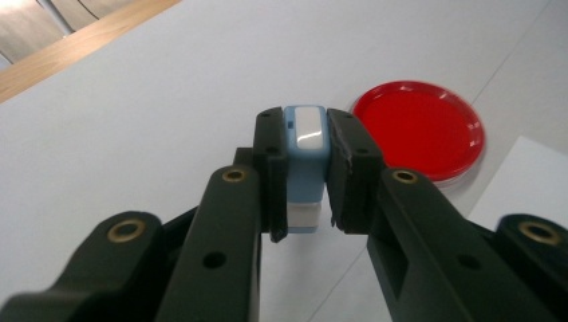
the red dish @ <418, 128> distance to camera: 17.2 cm.
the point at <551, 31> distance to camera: 23.1 cm.
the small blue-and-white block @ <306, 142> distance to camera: 10.3 cm.
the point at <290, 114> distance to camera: 11.3 cm.
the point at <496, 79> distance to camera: 20.7 cm.
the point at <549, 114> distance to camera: 18.5 cm.
